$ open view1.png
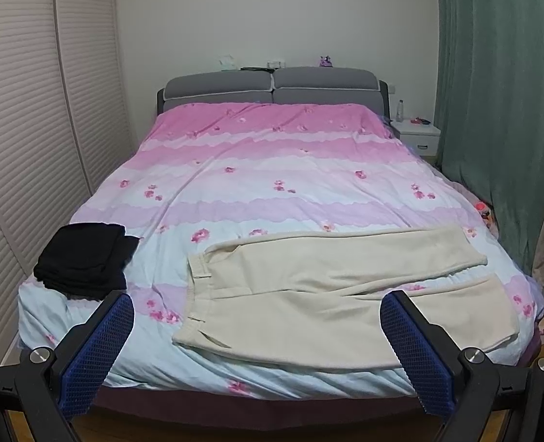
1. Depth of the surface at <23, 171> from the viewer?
Its depth is about 1197 mm.
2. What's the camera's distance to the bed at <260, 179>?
Depth: 1221 mm.
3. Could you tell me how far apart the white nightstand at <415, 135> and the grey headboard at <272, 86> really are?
Roughly 1289 mm.
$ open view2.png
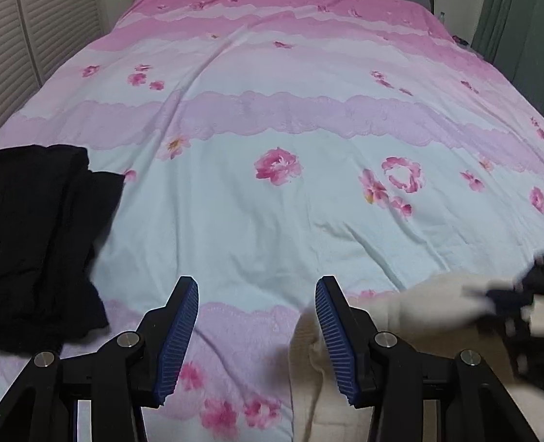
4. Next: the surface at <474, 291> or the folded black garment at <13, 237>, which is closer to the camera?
The closer one is the surface at <474, 291>.
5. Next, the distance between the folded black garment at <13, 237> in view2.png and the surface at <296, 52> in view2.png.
approx 690 mm
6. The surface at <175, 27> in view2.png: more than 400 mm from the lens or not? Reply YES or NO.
YES
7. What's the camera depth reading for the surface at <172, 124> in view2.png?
Its depth is about 456 mm.
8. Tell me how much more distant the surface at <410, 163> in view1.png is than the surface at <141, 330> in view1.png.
Close to 641 mm.
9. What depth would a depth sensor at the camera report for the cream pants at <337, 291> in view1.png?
I'd estimate 759 mm.
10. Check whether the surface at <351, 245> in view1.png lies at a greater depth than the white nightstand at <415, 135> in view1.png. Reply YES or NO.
NO
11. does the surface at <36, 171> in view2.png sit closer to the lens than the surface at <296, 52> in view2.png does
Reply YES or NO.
YES
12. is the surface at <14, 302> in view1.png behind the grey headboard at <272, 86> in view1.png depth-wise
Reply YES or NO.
NO
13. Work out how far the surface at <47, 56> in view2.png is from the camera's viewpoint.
1052 mm or so.
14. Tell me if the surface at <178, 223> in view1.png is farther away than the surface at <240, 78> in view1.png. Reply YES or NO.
NO
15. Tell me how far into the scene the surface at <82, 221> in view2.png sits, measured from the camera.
I'd say 288 mm.
